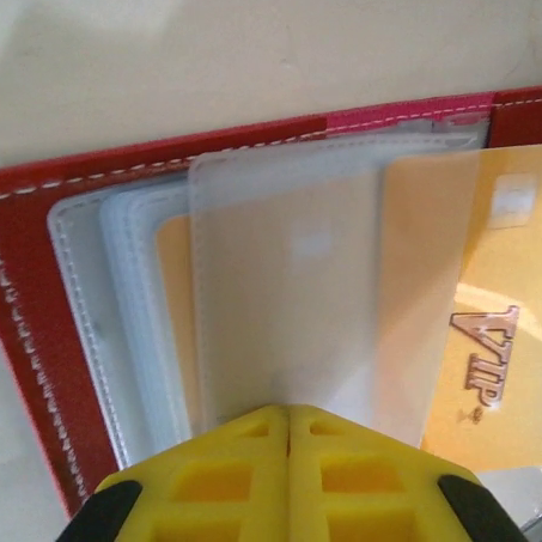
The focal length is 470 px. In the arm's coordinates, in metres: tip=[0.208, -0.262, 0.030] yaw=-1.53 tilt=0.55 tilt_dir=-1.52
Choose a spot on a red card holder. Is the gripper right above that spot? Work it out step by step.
Red card holder: pixel (0, 206)
Spot straight below the gripper: (257, 390)
Gap right in the picture ≈ -0.038 m
Gap up in the picture ≈ 0.053 m
Picture right, in the arm's axes = (cos(yaw), sin(yaw)) = (cos(-1.53), sin(-1.53)) = (0.041, -0.999)
Picture up, in the arm's axes = (-sin(yaw), cos(yaw)) = (0.999, 0.041)
Move = gap right × picture right + gap up × picture up = -0.038 × (0.041, -0.999) + 0.053 × (0.999, 0.041) = (0.051, 0.040) m
New position = tip + move = (0.208, -0.262) + (0.051, 0.040) = (0.259, -0.222) m
Length of the move = √(0.051² + 0.040²) = 0.065 m
Lined up (within 0.02 m)? 0.065 ≥ 0.02, so no
